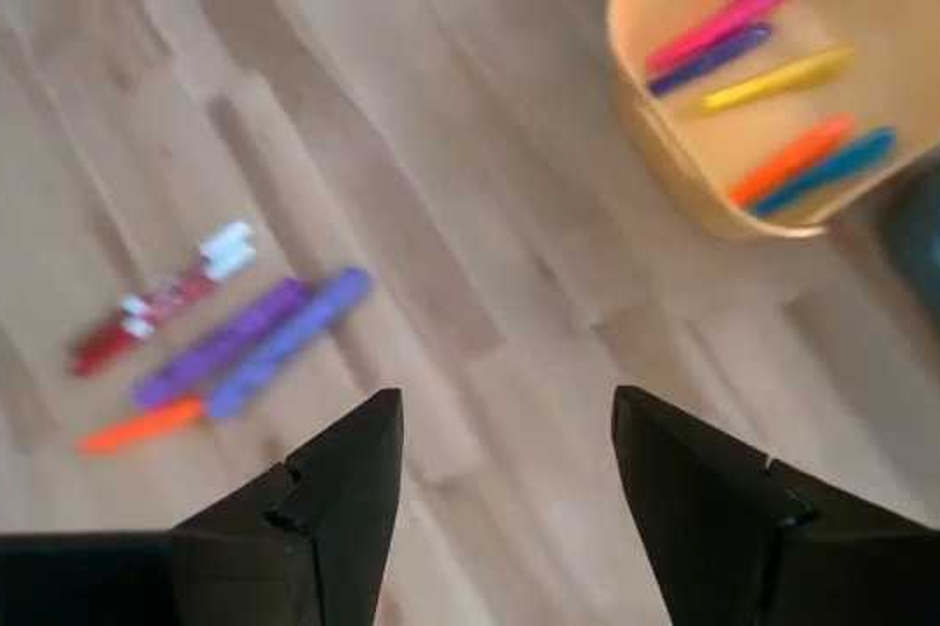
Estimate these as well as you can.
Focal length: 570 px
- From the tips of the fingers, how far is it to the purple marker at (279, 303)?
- 0.250 metres
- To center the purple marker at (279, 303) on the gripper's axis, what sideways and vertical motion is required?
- left: 0.116 metres; down: 0.055 metres
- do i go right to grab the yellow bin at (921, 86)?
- yep
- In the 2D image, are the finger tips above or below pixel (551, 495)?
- above
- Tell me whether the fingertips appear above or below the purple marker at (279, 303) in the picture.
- below
